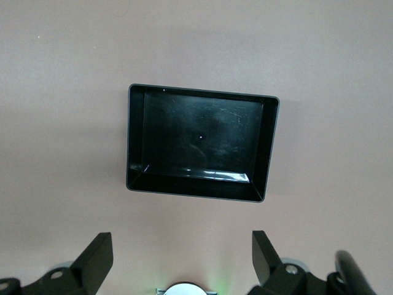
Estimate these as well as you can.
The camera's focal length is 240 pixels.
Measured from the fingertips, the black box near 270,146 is 16.4 inches away.
